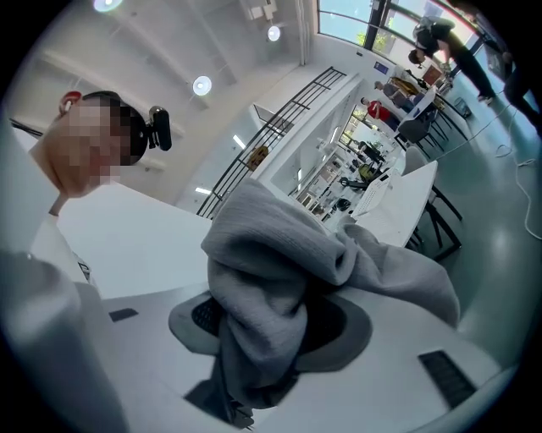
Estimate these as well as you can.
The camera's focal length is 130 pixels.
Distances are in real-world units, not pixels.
Straight-line distance, point 295,112 to point 206,108: 3.5 metres.
Point 265,115 sits 4.3 metres from the camera.
Measured from the camera, the farther of point 342,200 and point 388,186 is point 342,200.
Point 220,113 has a depth from the camera of 4.1 metres.
distance from point 157,173 to point 265,115 is roughly 5.1 metres
